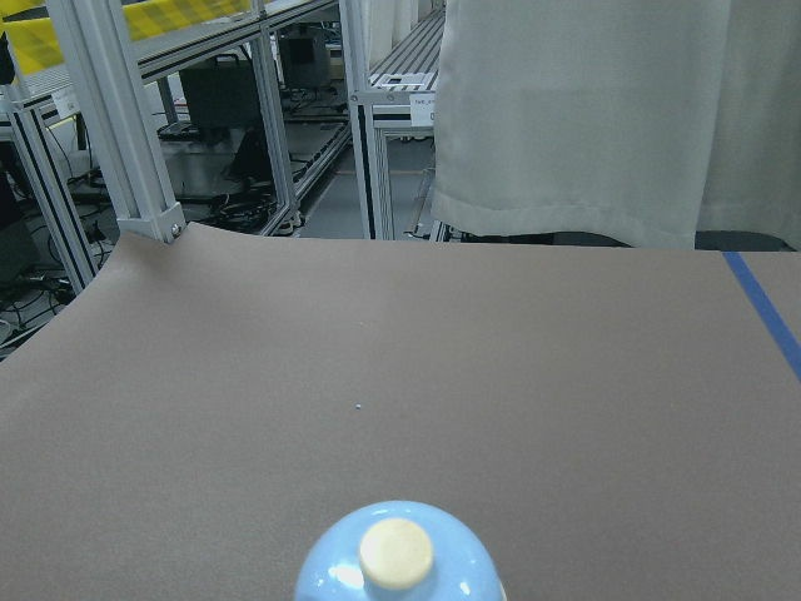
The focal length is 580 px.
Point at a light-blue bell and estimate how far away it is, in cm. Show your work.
Pixel: (396, 550)
Endpoints: (311, 550), (486, 550)
Apparent size = 486 − 311 = 175 px
True size ≈ 5.1 cm
Depth = focal length × true size ÷ apparent size = 580 × 5.1 ÷ 175 = 16.9 cm
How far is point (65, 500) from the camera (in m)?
0.232
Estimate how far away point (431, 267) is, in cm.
37.6
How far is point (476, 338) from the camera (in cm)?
31.1
